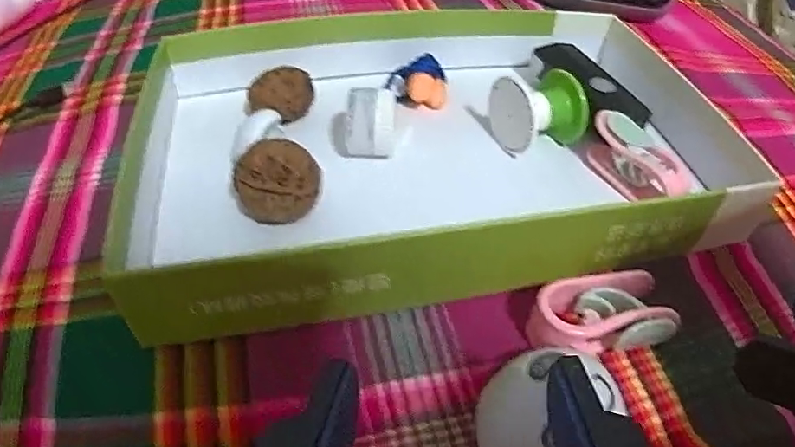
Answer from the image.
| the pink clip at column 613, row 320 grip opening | 2.4 cm |
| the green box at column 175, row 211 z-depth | 18.2 cm |
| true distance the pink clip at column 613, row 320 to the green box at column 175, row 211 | 15.9 cm |
